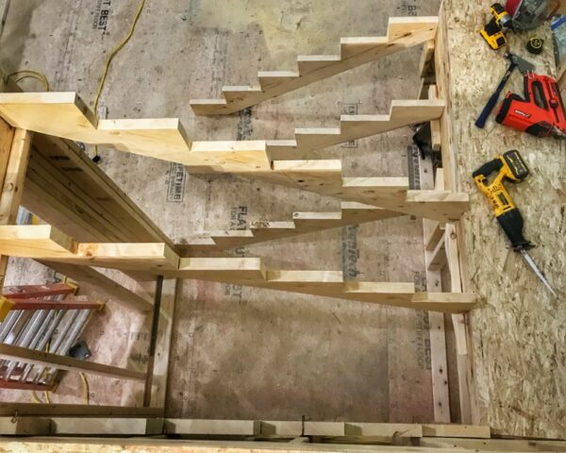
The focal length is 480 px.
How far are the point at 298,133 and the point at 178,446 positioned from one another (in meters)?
1.72

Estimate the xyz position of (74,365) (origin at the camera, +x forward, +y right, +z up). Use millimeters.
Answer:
(1954, -843, -561)

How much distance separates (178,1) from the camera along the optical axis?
3.74 meters

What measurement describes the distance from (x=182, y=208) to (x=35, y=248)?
5.79 ft

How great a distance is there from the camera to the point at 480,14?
2463mm

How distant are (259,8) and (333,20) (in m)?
0.57

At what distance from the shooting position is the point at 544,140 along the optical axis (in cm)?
224

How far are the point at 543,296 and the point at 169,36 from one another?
3053mm

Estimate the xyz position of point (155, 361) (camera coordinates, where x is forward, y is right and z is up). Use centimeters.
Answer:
(287, -76, -80)

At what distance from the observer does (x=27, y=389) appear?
8.80 feet

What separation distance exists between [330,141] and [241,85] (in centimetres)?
115

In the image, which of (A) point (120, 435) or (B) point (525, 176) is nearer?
(A) point (120, 435)

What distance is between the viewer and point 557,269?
2.03m

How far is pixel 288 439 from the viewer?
1606 millimetres

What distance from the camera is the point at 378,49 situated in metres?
2.63

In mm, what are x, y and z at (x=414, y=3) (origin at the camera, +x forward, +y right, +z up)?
(3537, 961, 1629)

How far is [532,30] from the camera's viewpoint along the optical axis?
8.04 feet

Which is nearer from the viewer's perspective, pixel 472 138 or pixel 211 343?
pixel 472 138

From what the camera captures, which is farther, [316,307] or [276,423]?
[316,307]

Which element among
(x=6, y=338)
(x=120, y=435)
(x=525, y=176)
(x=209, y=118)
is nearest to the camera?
(x=120, y=435)

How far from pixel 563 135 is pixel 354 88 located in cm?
151

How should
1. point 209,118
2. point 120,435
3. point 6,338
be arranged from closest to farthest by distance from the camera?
point 120,435 → point 6,338 → point 209,118

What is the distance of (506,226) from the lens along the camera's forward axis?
2.06 metres
